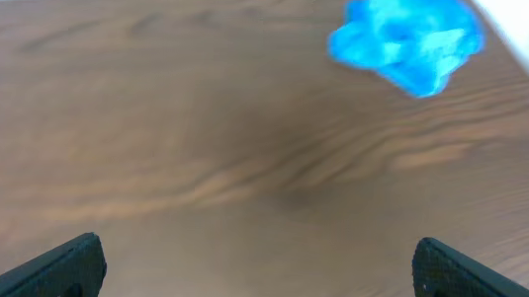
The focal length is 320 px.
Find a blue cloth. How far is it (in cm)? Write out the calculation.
Location: (410, 36)
Edge pixels: (353, 0), (456, 68)
Size in the image = sqrt((456 - 353)**2 + (68 - 0)**2) = 123 px
Actual size ~ 16.8 cm
Depth = focal length * actual size / size in the image = 320 * 16.8 / 123 = 43.7 cm
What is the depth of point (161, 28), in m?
0.44
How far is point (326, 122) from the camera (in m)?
0.39
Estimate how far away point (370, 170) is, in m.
0.36
